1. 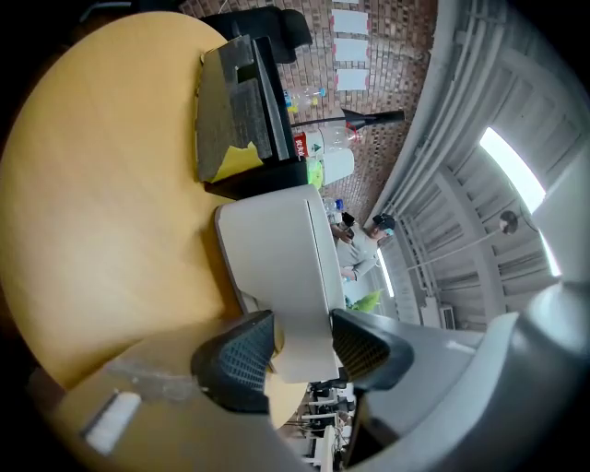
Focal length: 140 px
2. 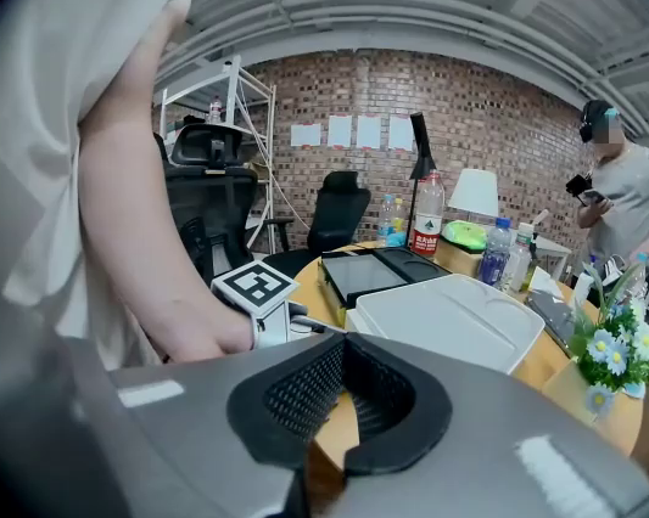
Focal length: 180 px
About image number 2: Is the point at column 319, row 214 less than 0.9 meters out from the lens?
no
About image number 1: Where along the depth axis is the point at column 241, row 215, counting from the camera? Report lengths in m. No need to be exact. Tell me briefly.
Close to 0.10 meters.
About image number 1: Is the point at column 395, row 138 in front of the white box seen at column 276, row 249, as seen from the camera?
no
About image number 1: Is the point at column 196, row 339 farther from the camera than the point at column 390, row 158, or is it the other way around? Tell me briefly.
It would be the point at column 390, row 158.
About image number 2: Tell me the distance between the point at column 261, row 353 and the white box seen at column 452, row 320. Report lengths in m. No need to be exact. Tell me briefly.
Close to 0.24 meters.
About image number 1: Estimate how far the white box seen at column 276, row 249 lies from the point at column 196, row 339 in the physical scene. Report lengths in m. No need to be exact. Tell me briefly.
About 0.08 meters, straight-line.
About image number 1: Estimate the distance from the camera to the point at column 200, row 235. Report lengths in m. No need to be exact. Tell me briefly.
It's about 0.09 meters away.
